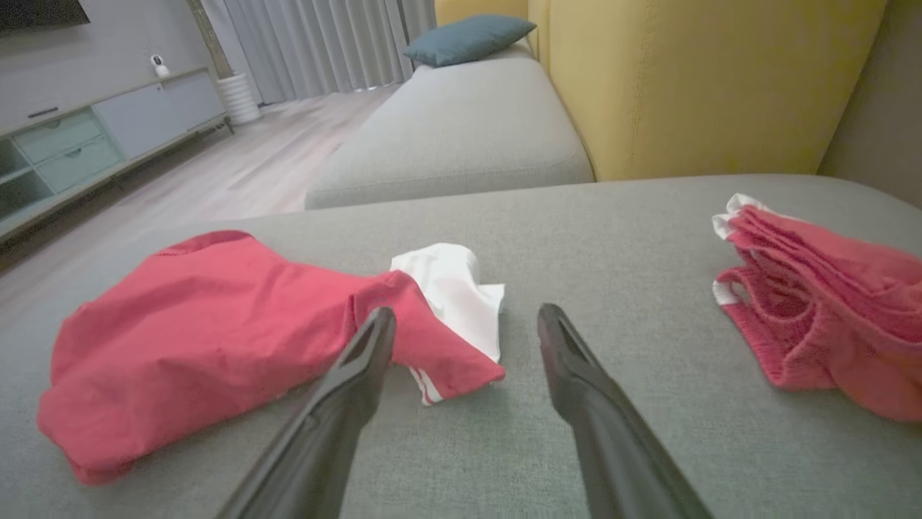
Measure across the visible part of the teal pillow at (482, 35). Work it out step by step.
Actual size ≈ 53.9 cm
Edge pixels: (411, 58), (528, 21)
Size in pixels = √((528 - 411)² + (58 - 21)²) = 123 px
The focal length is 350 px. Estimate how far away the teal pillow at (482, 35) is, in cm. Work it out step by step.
Depth = focal length · actual size / size in pixels = 350 · 53.9 / 123 = 153.4 cm
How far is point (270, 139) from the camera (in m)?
2.470
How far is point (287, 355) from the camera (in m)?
0.210
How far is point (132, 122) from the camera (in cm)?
201.5
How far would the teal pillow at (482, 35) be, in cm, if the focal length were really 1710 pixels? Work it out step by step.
Depth = focal length · actual size / size in pixels = 1710 · 53.9 / 123 = 749.3 cm
